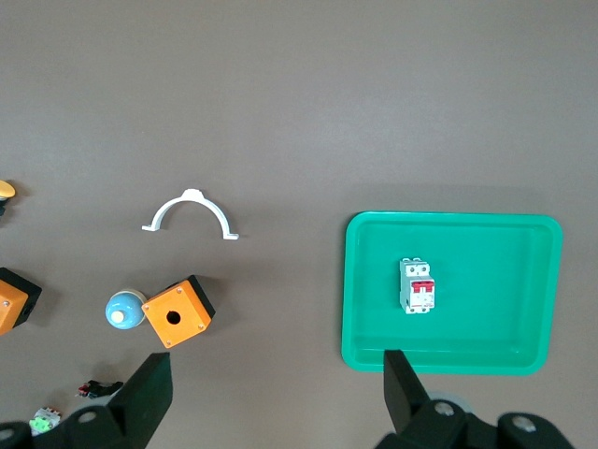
[request] Is the tool tip left of the breaker at (418, 285)? (yes/no)
[reply] yes
[request] Along the approach direction, how far is the breaker at (418, 285) past the fingertips? (Unit: m)
[reply] 0.350m
